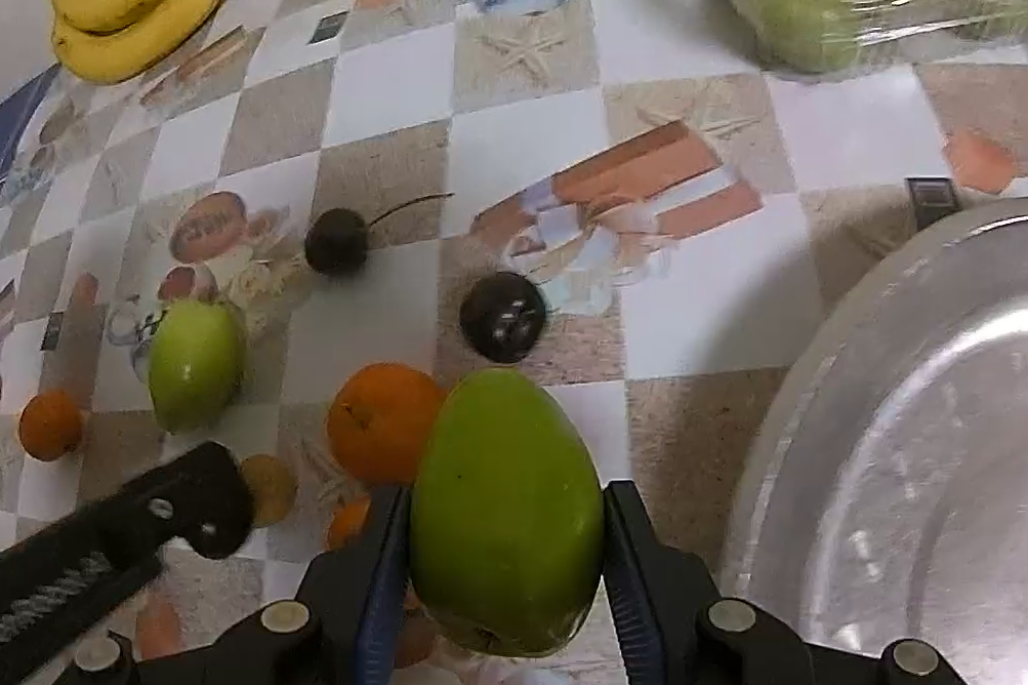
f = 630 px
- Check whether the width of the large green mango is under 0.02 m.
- nope
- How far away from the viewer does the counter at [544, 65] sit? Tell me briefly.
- Around 0.25 m.
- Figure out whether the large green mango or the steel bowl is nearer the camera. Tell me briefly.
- I'd say the large green mango.
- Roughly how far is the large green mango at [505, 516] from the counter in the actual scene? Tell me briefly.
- That's roughly 0.21 m.
